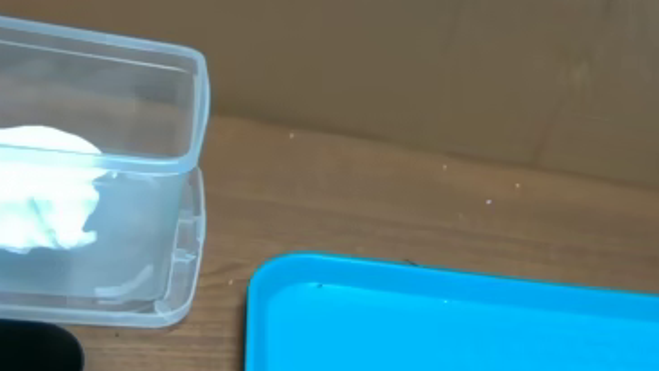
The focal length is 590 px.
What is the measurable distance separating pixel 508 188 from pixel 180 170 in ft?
1.337

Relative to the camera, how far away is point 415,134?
633 mm

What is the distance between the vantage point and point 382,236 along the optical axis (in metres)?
0.464

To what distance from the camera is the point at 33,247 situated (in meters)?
0.298

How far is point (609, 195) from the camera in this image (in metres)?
0.644

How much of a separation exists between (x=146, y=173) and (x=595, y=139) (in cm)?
53.8

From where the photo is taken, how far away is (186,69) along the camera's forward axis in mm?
413

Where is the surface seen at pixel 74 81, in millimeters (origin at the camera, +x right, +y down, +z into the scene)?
(-184, -74, 422)

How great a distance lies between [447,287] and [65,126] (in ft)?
1.012

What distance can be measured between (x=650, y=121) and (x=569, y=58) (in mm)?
132

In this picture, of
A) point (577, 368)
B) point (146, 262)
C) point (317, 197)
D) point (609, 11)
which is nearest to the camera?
point (146, 262)

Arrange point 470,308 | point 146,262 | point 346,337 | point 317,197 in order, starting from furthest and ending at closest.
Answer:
1. point 317,197
2. point 470,308
3. point 346,337
4. point 146,262

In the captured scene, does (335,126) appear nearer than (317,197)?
No

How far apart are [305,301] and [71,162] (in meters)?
0.168

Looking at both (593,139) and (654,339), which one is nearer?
(654,339)

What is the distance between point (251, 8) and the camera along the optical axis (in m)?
0.556

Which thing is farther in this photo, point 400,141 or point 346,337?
point 400,141

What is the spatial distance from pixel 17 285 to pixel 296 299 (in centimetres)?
15.9

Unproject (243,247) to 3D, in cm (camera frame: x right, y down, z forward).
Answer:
(-6.0, 4.4, 41.1)

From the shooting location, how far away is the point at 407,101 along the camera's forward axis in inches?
24.13

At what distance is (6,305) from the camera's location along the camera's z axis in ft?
0.998

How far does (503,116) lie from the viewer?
0.630 m

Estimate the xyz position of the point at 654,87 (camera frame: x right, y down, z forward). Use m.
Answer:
(0.346, -0.104, 0.627)
